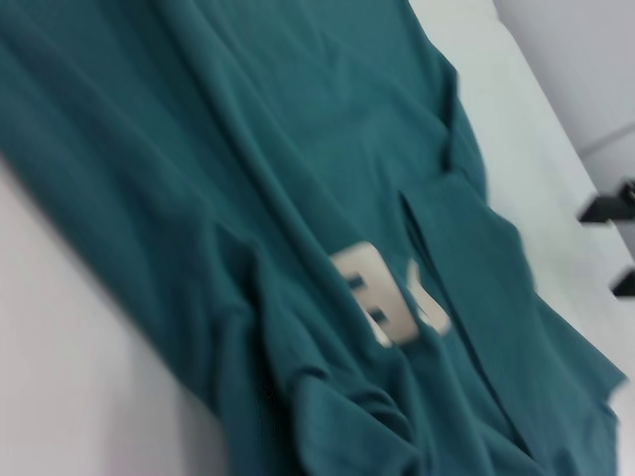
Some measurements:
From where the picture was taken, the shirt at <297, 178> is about 0.293 m away.
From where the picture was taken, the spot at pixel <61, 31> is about 0.253 m away.
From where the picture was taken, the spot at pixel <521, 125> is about 0.646 m away.
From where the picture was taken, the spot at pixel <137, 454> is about 0.200 m away.
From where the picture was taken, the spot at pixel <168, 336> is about 0.224 m away.
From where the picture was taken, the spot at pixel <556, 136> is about 0.721 m away.
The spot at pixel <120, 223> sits 0.229 m from the camera.
